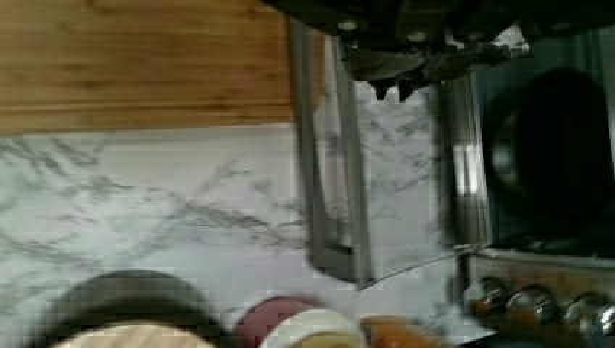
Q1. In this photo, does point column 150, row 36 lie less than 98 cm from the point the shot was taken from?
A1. yes

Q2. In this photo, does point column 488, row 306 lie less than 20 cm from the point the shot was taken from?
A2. no

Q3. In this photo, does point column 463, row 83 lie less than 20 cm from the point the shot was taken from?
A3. no

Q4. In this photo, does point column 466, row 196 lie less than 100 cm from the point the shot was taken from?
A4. yes

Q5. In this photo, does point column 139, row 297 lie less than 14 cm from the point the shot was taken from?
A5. no

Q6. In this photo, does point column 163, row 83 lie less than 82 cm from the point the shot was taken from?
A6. yes

